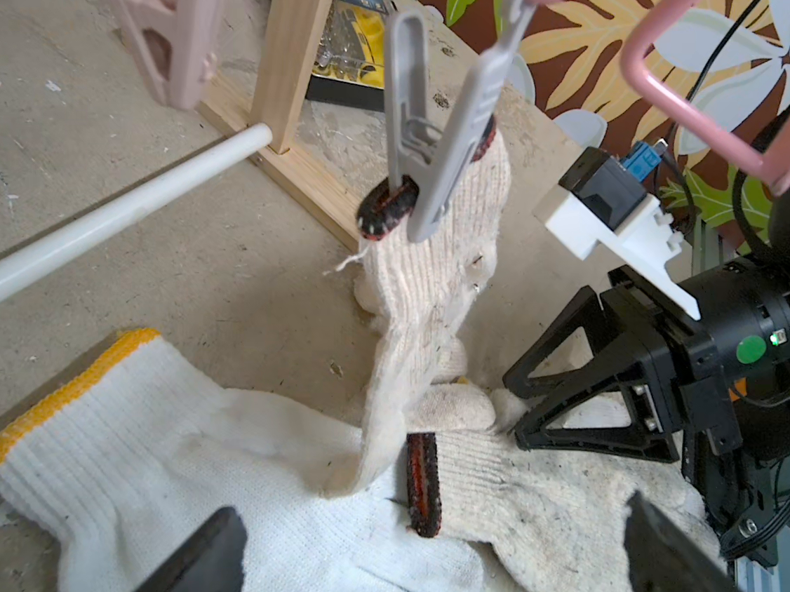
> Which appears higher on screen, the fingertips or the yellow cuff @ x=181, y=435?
the yellow cuff @ x=181, y=435
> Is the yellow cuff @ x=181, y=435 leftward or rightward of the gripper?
left
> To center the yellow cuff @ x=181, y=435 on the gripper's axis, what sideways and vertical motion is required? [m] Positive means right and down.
-0.113, 0.066
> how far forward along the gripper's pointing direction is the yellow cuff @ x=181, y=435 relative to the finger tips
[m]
0.089
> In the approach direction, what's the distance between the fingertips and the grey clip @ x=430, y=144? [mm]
60
